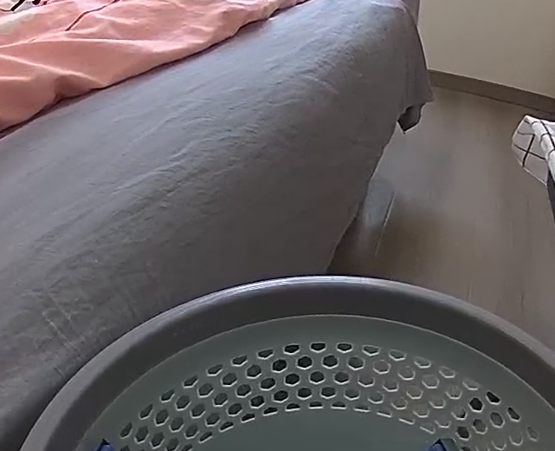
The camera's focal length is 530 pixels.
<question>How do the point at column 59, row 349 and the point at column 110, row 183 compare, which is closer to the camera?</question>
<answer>The point at column 59, row 349 is closer to the camera.</answer>
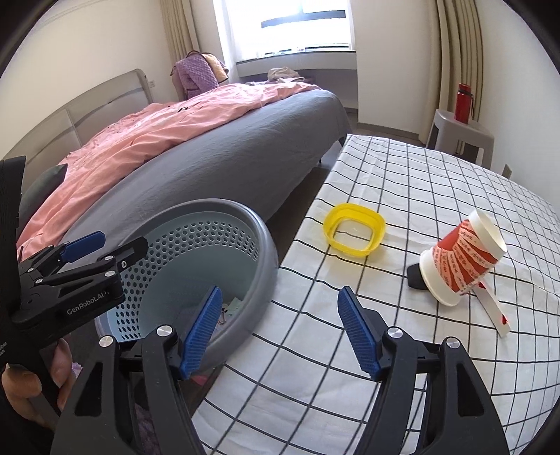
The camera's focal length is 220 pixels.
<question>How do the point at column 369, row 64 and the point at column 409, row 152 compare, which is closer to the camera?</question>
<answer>The point at column 409, row 152 is closer to the camera.</answer>
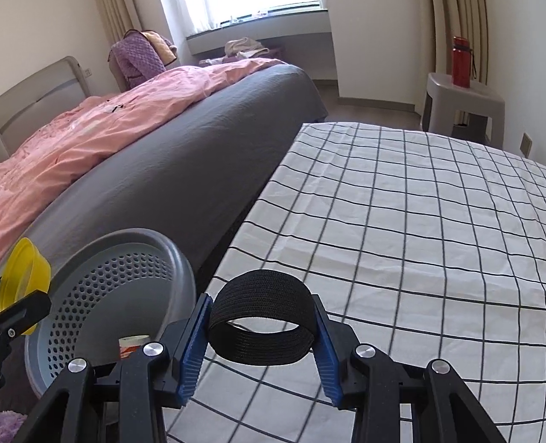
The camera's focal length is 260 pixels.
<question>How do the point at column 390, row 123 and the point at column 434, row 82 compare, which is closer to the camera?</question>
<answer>The point at column 434, row 82 is closer to the camera.</answer>
